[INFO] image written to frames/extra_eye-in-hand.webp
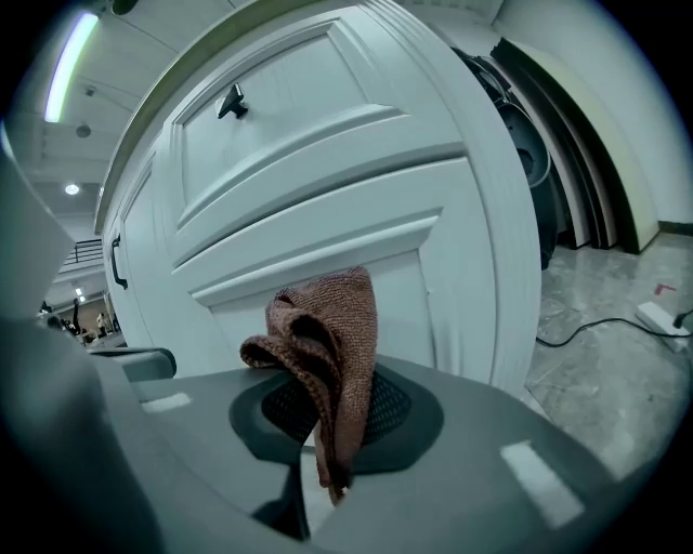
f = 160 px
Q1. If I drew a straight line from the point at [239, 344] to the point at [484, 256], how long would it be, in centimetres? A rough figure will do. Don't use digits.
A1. Twenty-two centimetres.

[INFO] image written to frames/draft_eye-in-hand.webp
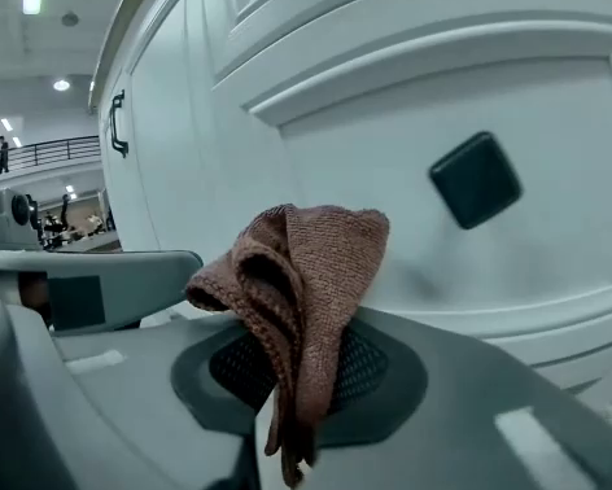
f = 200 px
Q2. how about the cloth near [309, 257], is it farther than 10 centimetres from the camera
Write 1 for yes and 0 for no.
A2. 0

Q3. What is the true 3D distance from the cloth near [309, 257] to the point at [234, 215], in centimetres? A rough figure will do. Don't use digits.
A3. Nine centimetres.

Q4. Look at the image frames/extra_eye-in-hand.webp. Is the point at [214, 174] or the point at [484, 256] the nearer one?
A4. The point at [484, 256].

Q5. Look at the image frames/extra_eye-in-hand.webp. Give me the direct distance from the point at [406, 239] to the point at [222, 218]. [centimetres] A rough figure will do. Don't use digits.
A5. Fourteen centimetres.

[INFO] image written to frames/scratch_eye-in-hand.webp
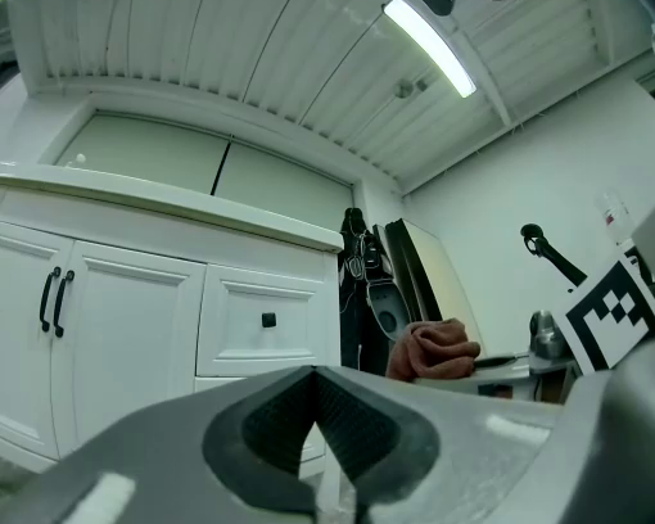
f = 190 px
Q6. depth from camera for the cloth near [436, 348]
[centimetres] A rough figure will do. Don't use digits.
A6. Fourteen centimetres.

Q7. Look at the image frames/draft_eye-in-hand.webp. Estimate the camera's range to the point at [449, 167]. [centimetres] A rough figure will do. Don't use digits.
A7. Six centimetres.

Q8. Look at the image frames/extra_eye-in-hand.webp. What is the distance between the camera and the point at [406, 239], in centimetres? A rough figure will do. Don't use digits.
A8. Nine centimetres.

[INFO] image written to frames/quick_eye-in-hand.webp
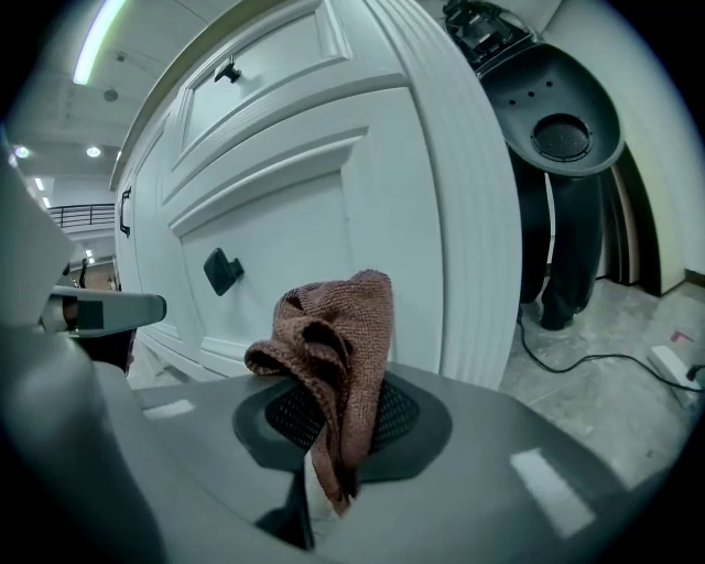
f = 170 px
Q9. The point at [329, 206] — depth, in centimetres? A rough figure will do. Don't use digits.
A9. Nine centimetres.

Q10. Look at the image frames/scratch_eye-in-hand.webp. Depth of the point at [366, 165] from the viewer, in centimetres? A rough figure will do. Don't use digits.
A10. Two hundred seventy-five centimetres.

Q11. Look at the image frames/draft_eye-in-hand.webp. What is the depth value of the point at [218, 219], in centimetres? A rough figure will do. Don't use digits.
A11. Sixteen centimetres.

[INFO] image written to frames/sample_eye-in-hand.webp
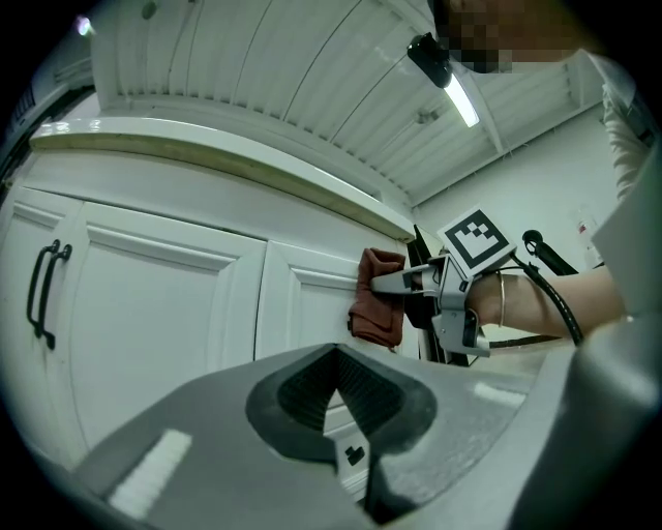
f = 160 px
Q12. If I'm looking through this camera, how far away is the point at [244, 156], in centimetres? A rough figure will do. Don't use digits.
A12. Eighteen centimetres.

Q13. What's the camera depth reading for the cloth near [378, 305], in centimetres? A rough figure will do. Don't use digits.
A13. Twenty-two centimetres.

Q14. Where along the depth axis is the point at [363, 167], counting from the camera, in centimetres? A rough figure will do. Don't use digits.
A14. Two hundred twenty-eight centimetres.

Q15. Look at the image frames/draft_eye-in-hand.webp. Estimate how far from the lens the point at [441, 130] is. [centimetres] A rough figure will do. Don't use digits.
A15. Six centimetres.

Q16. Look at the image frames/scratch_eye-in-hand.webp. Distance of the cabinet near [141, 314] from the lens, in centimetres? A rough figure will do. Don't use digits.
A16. Twenty-six centimetres.

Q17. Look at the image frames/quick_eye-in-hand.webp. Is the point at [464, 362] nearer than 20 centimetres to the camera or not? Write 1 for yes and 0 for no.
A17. 1

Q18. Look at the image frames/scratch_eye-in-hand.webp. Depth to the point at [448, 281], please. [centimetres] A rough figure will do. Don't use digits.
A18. Two hundred four centimetres.

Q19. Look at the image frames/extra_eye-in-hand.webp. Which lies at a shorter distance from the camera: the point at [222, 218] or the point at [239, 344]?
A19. The point at [222, 218].

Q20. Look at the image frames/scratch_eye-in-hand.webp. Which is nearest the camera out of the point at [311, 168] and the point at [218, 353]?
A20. The point at [218, 353].

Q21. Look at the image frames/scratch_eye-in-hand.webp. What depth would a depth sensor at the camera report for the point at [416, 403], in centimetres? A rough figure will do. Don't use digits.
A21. Six centimetres.

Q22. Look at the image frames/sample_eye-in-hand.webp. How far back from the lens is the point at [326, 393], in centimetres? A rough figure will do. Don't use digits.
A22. Nine centimetres.

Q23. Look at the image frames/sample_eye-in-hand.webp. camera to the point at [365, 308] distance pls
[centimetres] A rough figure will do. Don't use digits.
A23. Twenty-two centimetres.

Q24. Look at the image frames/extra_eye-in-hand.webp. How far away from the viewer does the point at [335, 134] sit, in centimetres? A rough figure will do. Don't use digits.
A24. Nine centimetres.

